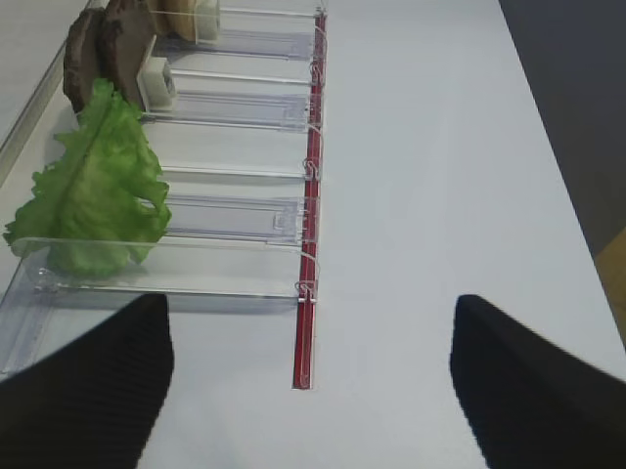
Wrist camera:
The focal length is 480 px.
On which side, left or right, of the fingers is the lettuce @ (x=94, y=187)?
A: left B: right
Answer: A
How far should you strafe to line up with the red strip @ (x=310, y=253)?
Answer: Left by 0.2cm.
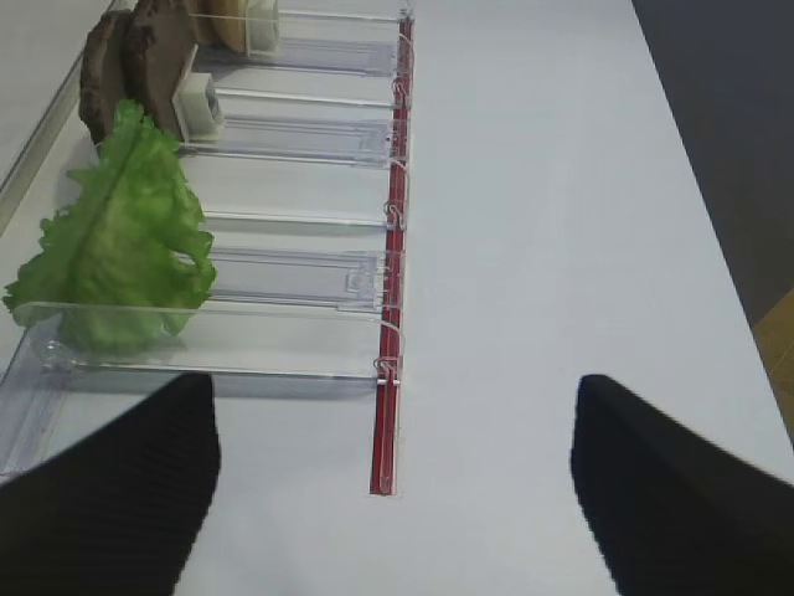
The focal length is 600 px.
On which side, left or right, of the fingers is the frilly lettuce @ (x=118, y=237)?
A: left B: right
Answer: A
How far should you strafe to line up with the red strip @ (x=391, y=374)?
Answer: Left by 0.3cm.
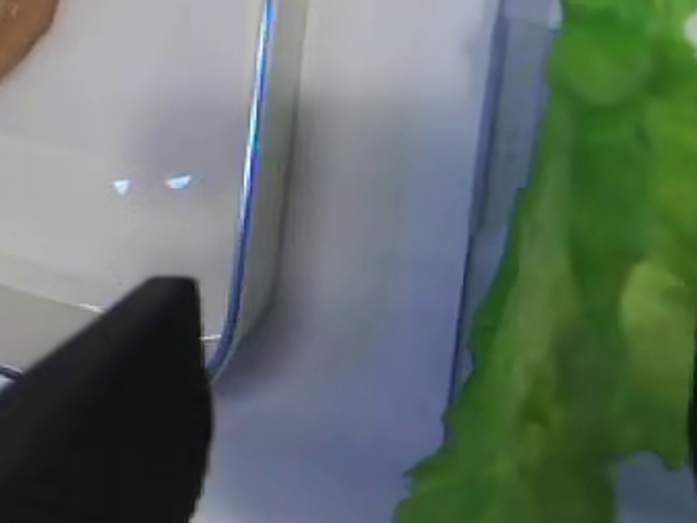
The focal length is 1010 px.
On which side, left or right, of the fingers is the frilly green lettuce @ (x=640, y=195)?
A: right B: left
Answer: A
